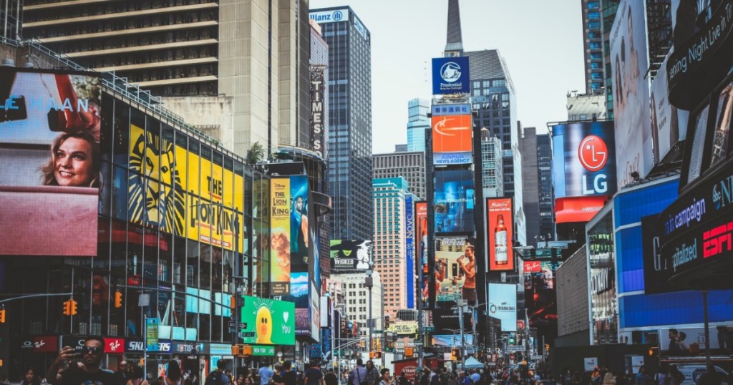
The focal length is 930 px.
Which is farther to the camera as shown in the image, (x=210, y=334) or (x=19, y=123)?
(x=210, y=334)

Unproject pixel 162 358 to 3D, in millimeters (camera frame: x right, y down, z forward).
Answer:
(-13234, 10815, 60281)

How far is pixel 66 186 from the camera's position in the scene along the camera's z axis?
50.5m

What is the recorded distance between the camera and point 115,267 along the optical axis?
55.1m

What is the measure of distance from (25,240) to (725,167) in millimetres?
42911

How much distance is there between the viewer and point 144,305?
4666 cm

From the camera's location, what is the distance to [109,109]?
5472cm

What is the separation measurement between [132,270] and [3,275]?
351 inches

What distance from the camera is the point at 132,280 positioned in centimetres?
5653

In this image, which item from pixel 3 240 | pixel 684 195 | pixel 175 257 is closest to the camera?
pixel 684 195

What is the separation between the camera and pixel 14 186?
49.2m

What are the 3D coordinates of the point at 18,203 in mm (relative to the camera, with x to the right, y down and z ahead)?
(-18475, 590, 49312)

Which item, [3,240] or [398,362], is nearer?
[3,240]

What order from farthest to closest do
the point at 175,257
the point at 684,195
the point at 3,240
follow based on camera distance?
the point at 175,257 > the point at 3,240 > the point at 684,195

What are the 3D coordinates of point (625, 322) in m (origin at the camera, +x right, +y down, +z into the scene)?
(20.23, 10.13, 72.31)

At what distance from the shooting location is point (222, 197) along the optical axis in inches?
2835

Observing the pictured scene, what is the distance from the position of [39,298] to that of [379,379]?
26288 mm

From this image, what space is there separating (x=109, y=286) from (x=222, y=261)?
18075 millimetres

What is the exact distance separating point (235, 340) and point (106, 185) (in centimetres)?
1345

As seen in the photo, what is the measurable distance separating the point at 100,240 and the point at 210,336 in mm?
17222

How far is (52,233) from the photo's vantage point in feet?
164

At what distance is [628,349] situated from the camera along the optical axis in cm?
5106

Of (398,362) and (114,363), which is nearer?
(114,363)
